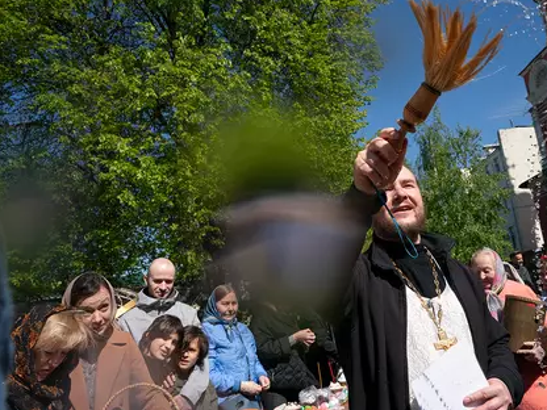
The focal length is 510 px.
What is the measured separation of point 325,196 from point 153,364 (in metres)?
2.82

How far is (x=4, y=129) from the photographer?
1196cm

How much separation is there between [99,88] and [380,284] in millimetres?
10287

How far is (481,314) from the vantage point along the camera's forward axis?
7.19 feet

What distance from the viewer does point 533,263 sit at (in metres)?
25.8

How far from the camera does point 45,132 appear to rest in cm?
1197

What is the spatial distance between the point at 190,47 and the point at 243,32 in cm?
146

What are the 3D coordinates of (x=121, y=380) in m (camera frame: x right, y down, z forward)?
(-0.94, 1.10, 3.39)

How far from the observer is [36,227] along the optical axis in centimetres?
768

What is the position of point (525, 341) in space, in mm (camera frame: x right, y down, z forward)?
(1343, 728, 2625)

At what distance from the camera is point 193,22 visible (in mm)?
11941

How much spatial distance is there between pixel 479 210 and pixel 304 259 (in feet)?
89.7

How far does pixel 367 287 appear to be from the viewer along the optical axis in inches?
79.6

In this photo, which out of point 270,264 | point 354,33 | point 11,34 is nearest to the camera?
point 270,264

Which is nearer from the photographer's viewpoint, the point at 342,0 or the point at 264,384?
the point at 264,384

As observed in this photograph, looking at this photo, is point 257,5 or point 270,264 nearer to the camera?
point 270,264

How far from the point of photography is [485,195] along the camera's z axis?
27.0 meters

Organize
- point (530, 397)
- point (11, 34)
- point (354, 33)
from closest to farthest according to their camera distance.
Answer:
point (530, 397) < point (11, 34) < point (354, 33)

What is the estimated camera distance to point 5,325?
63 centimetres

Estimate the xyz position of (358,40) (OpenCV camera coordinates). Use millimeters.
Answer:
(2379, -4631, 13864)

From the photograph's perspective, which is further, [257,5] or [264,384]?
[257,5]

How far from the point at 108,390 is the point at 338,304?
1.98 m

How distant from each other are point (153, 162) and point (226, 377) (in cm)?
635
